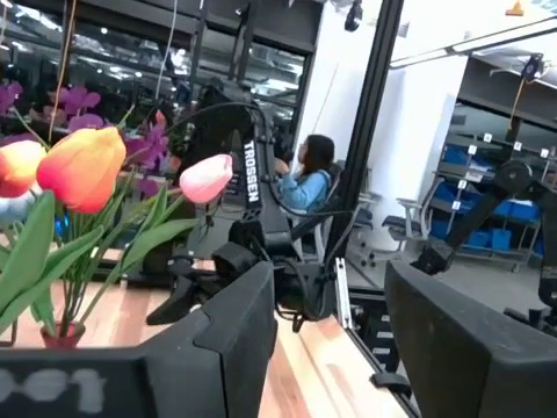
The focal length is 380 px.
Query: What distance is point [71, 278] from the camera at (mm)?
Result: Approx. 377 mm
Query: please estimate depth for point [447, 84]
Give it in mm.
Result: Approx. 4322 mm
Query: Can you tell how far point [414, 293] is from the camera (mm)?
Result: Approx. 83 mm
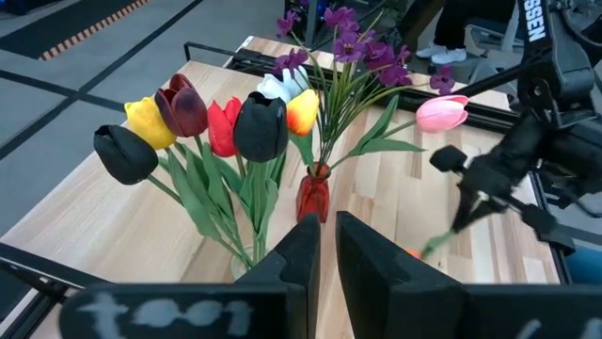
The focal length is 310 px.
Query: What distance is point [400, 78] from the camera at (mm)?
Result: Approx. 329 mm
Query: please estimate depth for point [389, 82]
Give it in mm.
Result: Approx. 332 mm
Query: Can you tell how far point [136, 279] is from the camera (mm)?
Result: Approx. 305 mm
